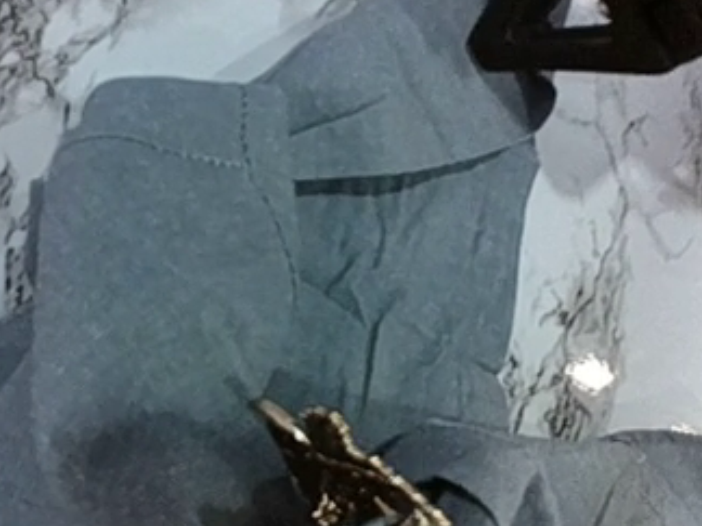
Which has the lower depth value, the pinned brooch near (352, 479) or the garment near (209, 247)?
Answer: the pinned brooch
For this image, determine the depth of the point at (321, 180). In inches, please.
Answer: It's roughly 8.8 inches from the lens.
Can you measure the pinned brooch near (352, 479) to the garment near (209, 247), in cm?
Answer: That's roughly 5.7 centimetres.
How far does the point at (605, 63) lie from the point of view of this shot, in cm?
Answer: Roughly 22.1 centimetres from the viewpoint.
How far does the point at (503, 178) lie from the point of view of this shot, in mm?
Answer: It's roughly 261 millimetres from the lens.
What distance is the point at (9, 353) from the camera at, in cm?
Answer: The point at (9, 353) sits about 17.7 centimetres away.
